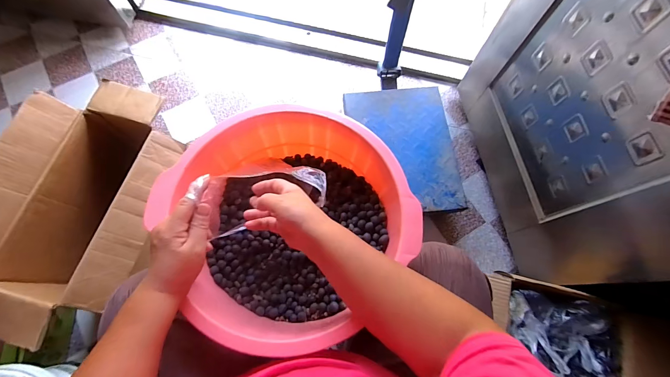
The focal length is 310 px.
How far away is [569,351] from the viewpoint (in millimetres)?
623

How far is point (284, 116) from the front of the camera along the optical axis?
0.505m

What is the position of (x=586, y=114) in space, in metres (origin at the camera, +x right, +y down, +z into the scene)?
(0.472, -0.138, 0.587)

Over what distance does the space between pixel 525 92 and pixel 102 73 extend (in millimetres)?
1309

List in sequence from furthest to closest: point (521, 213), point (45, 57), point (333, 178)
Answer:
point (45, 57) > point (521, 213) > point (333, 178)

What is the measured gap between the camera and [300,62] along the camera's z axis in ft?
3.590

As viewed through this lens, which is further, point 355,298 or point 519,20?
point 519,20

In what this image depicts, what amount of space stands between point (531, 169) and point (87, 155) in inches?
40.59

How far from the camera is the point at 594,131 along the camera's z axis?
574mm

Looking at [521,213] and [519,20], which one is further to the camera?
[521,213]

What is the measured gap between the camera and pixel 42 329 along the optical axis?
0.533 meters

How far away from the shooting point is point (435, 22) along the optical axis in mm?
1442

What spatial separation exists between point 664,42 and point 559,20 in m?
0.207

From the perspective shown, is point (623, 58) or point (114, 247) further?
point (114, 247)

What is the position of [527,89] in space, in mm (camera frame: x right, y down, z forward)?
(449, -230, 728)

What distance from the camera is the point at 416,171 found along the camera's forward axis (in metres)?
0.868

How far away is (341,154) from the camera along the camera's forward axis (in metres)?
0.582

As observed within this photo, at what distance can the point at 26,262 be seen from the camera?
61.3cm

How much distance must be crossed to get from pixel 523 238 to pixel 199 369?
2.645 feet

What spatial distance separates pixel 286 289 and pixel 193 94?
0.816 metres

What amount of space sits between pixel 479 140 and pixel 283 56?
28.20 inches

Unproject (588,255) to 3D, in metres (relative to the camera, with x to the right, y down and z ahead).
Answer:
(0.545, 0.145, 0.671)

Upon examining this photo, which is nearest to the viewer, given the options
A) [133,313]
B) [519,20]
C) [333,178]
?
[133,313]
